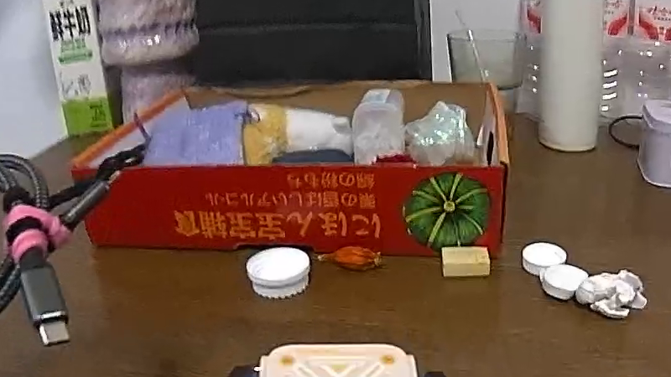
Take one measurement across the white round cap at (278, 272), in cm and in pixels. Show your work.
Physical size ≈ 3.9 cm
Edge pixels: (247, 272), (309, 272)
Size in pixels = 309 - 247 = 62 px
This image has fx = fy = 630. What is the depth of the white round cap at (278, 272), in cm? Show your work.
Depth = focal length × physical size / size in pixels = 630 × 3.9 / 62 = 39.6 cm
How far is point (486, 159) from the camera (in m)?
0.523
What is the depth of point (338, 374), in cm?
12.5
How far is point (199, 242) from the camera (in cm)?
45.7
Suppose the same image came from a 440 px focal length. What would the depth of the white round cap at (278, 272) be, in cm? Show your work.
Depth = focal length × physical size / size in pixels = 440 × 3.9 / 62 = 27.7 cm
